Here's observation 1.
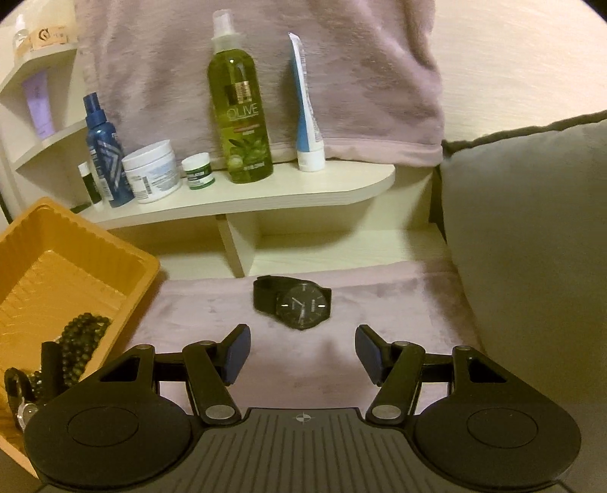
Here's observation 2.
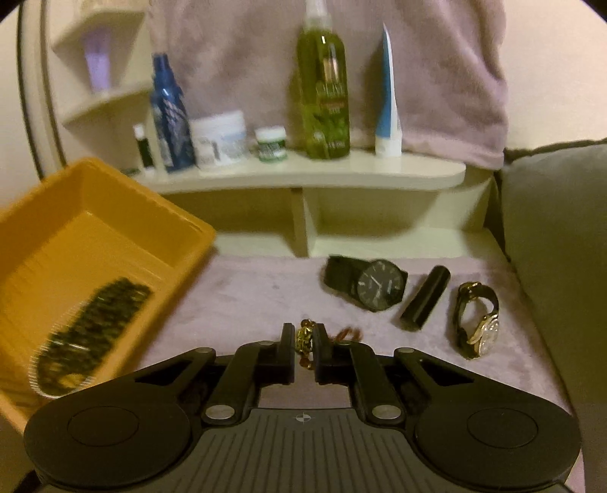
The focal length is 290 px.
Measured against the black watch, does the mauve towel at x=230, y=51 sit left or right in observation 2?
Left
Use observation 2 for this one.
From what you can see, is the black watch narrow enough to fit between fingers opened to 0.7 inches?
No
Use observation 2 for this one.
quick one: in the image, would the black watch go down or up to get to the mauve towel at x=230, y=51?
Up
